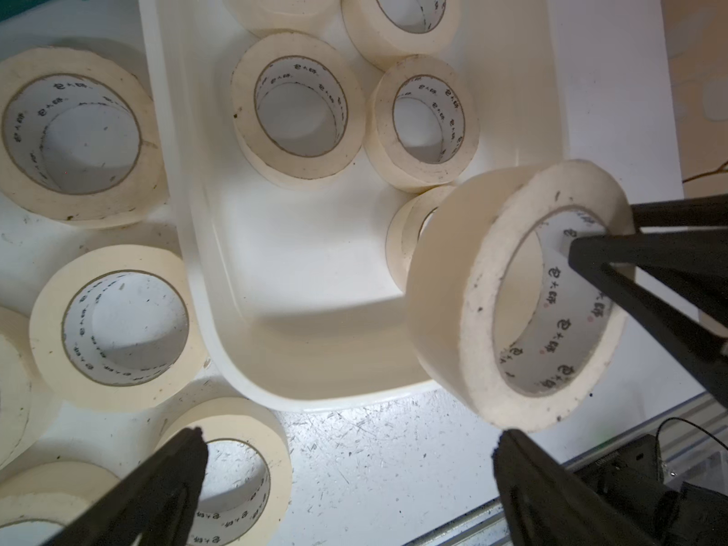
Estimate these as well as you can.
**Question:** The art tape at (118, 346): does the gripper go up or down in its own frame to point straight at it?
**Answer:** Down.

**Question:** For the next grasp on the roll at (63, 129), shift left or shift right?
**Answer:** Left.

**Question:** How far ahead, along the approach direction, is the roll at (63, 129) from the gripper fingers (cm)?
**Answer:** ~20.1cm.

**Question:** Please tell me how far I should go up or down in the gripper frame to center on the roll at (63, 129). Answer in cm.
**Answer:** Up 7.3cm.

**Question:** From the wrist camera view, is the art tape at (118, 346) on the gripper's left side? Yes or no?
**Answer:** Yes.

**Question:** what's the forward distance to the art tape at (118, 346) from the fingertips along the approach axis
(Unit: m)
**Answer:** ~0.136m.

